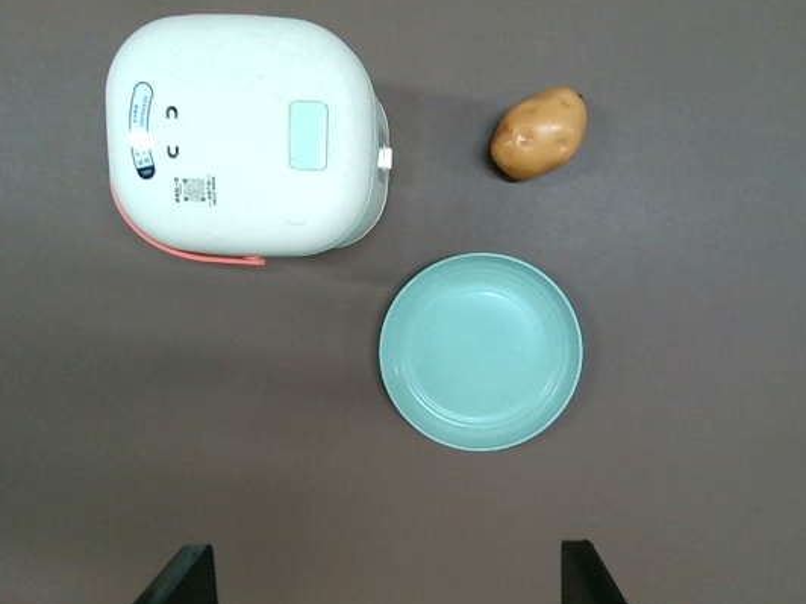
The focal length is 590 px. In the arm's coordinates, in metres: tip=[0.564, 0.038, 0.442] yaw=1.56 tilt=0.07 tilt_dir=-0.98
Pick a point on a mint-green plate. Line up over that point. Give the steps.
Mint-green plate: pixel (479, 335)
Going straight down, the gripper lands at: (449, 315)
Offset right in the image ≈ 0.029 m
Offset up in the image ≈ -0.021 m
Image right, in the arm's axes = (cos(yaw), sin(yaw)) = (cos(1.56), sin(1.56)) = (0.011, 1.000)
Image up, in the arm's axes = (-sin(yaw), cos(yaw)) = (-1.000, 0.011)
Move = offset right × image right + offset up × image up = 0.029 × (0.011, 1.000) + (-0.021) × (-1.000, 0.011) = (0.021, 0.029) m
New position = tip + move = (0.564, 0.038) + (0.021, 0.029) = (0.585, 0.067) m
Distance to move = √(0.021² + 0.029²) = 0.036 m
Lined up before the move (within 0.02 m)? 0.036 ≥ 0.02, so no
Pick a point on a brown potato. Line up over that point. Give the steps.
Brown potato: pixel (540, 133)
Going straight down, the gripper lands at: (449, 315)
Offset right in the image ≈ 0.083 m
Offset up in the image ≈ 0.165 m
Image right, in the arm's axes = (cos(yaw), sin(yaw)) = (cos(1.56), sin(1.56)) = (0.011, 1.000)
Image up, in the arm's axes = (-sin(yaw), cos(yaw)) = (-1.000, 0.011)
Move = offset right × image right + offset up × image up = 0.083 × (0.011, 1.000) + 0.165 × (-1.000, 0.011) = (-0.164, 0.085) m
New position = tip + move = (0.564, 0.038) + (-0.164, 0.085) = (0.400, 0.123) m
Distance to move = √((-0.164)² + 0.085²) = 0.185 m
Lined up before the move (within 0.02 m)? 0.185 ≥ 0.02, so no
